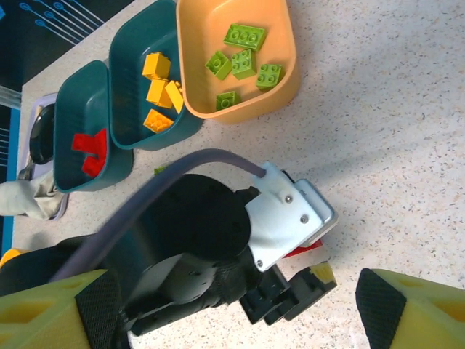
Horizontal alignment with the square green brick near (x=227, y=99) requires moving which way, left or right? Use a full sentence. To line up with the square green brick near (x=227, y=99), the gripper must shift left.
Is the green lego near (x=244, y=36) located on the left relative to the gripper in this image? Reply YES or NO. NO
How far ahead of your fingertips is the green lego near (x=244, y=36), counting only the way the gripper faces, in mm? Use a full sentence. The green lego near (x=244, y=36) lies ahead of the gripper tips, along the gripper axis, by 415 mm.
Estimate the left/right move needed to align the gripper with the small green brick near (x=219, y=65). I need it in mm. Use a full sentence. The lateral shift required before the jaws line up with the small green brick near (x=219, y=65) is 25 mm left.
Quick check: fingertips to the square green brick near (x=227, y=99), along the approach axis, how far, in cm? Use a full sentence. In the gripper's forward direction, the gap from the tips to the square green brick near (x=227, y=99) measures 35.1 cm.
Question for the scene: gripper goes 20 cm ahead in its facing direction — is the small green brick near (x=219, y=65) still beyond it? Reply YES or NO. YES
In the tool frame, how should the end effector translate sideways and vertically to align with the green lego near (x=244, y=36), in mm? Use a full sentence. To line the gripper up with the green lego near (x=244, y=36) in its own frame, it should move 13 mm right and 74 mm up.
